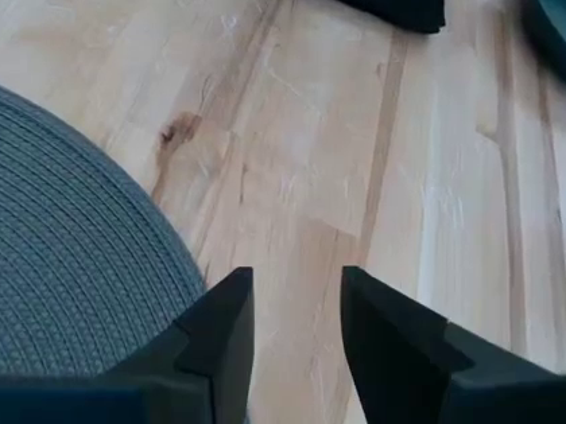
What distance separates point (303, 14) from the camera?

33.2 cm.

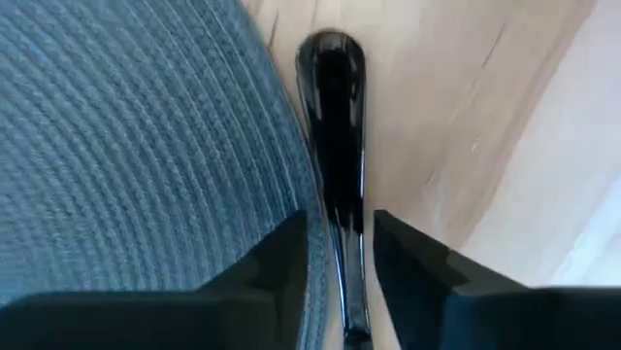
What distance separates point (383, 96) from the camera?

10.3 cm.

